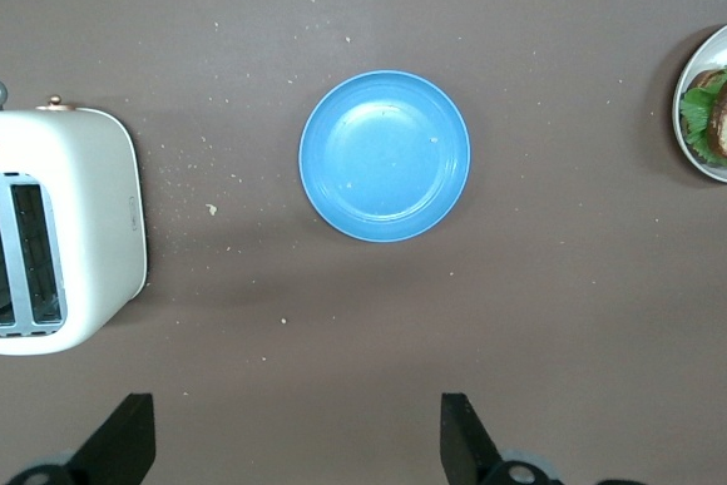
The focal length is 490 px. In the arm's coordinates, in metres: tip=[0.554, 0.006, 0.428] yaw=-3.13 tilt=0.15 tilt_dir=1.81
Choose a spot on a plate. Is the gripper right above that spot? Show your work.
Plate: pixel (385, 144)
Spot straight below the gripper: (309, 190)
Offset right in the picture: about 0.092 m
Offset up in the picture: about 0.050 m
Picture right, in the arm's axes = (cos(yaw), sin(yaw)) = (cos(-3.13), sin(-3.13)) = (-1.000, -0.012)
Picture up, in the arm's axes = (-sin(yaw), cos(yaw)) = (0.012, -1.000)
Move = offset right * picture right + offset up * picture up = 0.092 * (-1.000, -0.012) + 0.050 * (0.012, -1.000) = (-0.091, -0.051) m
Target = tip + move = (0.554, 0.006) + (-0.091, -0.051) = (0.463, -0.045) m
Distance to move = sqrt((-0.091)^2 + (-0.051)^2) = 0.104 m
Lined up (within 0.02 m)? 0.104 >= 0.02, so no
